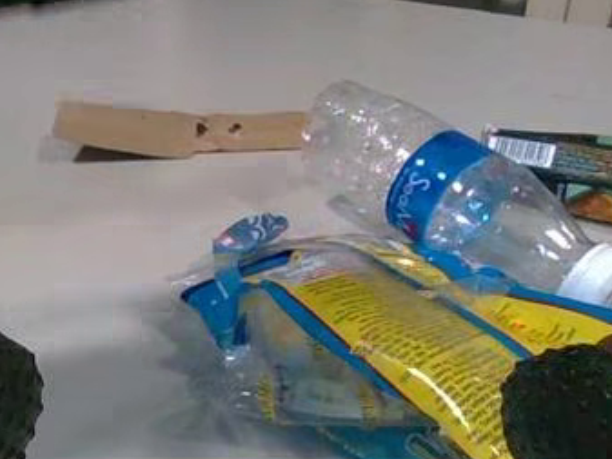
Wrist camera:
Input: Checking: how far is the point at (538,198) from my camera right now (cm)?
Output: 28.6
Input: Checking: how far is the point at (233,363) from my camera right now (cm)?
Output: 22.8
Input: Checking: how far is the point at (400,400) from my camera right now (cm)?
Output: 19.2
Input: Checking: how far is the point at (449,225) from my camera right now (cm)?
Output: 28.8
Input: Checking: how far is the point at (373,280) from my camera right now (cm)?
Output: 22.7
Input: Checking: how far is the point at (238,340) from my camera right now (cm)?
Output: 23.2
